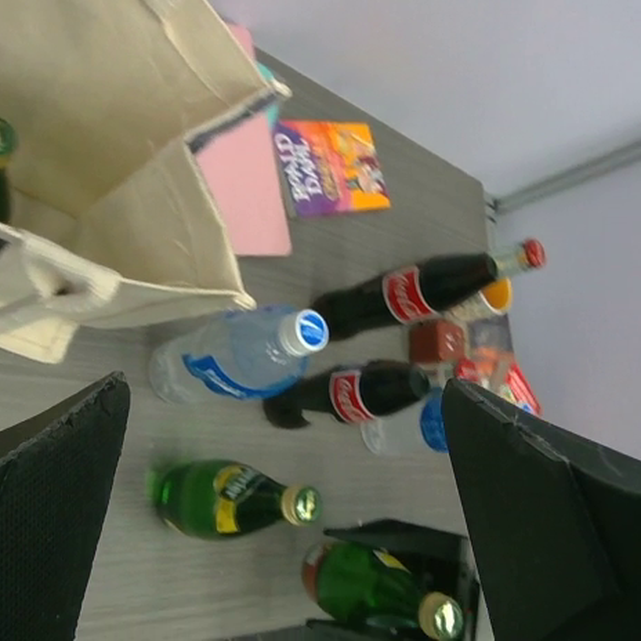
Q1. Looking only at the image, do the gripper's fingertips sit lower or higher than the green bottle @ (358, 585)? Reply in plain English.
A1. The gripper's fingertips are higher in the image.

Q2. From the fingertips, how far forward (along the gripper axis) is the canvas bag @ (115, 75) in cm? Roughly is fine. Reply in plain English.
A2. 22 centimeters from the fingertips.

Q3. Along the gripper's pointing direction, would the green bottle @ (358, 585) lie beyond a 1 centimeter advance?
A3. Yes.

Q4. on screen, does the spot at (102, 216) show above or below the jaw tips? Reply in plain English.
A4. In the picture, the spot at (102, 216) is above the jaw tips.

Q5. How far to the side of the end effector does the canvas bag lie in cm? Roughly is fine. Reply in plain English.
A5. 10 centimeters left to line up with the canvas bag.

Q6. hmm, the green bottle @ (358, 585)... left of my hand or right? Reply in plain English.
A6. I'm going with right.

